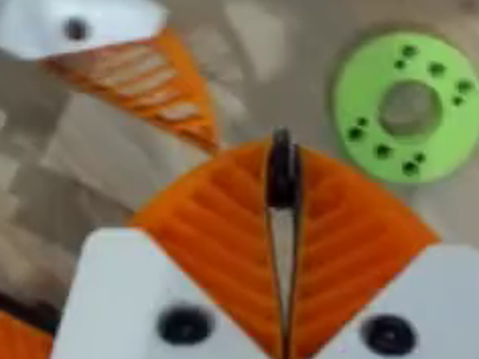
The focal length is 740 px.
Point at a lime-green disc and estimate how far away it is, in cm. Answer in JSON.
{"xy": [408, 106], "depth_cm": 45.2}
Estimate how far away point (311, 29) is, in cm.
44.3
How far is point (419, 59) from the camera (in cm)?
43.2
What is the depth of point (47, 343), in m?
0.300
